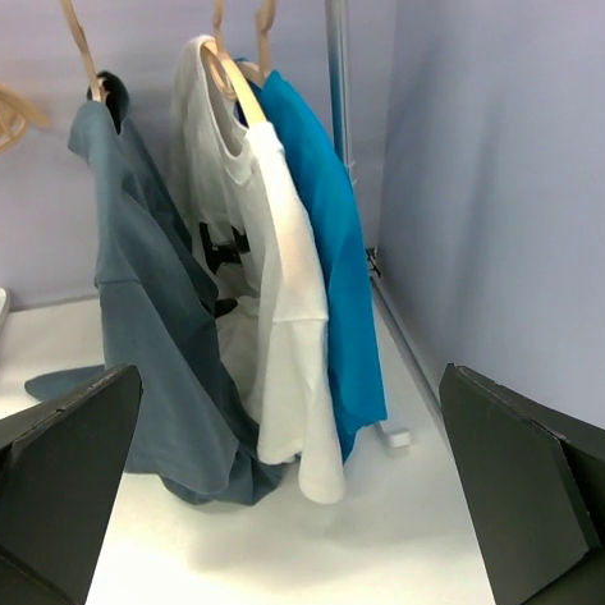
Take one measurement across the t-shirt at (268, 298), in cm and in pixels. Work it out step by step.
True span: about 47.2 cm
Edge pixels: (189, 43), (332, 502)
Span in the image = sqrt((332 - 189)^2 + (502 - 43)^2) = 481 px
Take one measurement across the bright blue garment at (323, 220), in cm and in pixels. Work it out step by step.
True span: about 28.1 cm
Edge pixels: (292, 87), (371, 423)
Span in the image = sqrt((371 - 292)^2 + (423 - 87)^2) = 345 px
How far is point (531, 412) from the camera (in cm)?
10.0
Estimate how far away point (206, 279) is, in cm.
65.2
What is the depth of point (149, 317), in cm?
33.8
